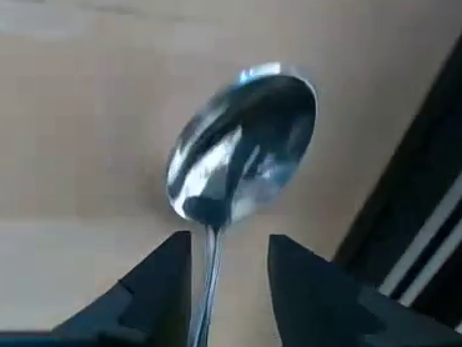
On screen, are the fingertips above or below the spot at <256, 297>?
above

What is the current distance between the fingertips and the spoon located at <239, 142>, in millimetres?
approx. 29 mm

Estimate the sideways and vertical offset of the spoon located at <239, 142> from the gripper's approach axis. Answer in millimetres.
right by 1 mm, up by 28 mm

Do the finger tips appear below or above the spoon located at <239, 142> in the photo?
below

